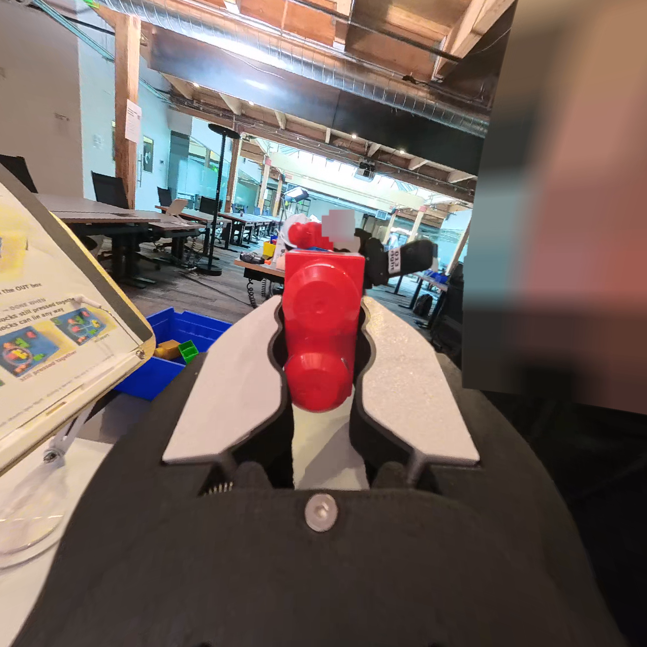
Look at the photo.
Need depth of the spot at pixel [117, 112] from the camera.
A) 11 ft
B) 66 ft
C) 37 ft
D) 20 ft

A) 11 ft

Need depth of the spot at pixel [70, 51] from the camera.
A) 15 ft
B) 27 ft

A) 15 ft

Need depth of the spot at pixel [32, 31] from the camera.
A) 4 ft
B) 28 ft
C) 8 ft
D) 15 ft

D) 15 ft

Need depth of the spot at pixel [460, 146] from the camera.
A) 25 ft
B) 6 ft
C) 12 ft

C) 12 ft

